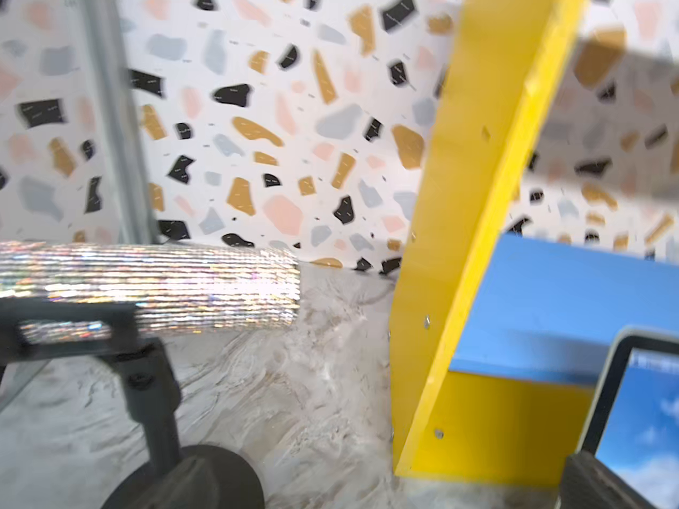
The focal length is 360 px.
Point (342,407) sits 35.8 centimetres from the camera.
The microphone stand at (152,397) sits 18.8 centimetres from the camera.
Point (77,311) sits 15.2 centimetres from the camera.
Point (64,500) sits 28.0 centimetres from the camera.
Point (377,245) sits 56.2 centimetres from the camera.
Point (287,313) sits 17.5 centimetres from the camera.
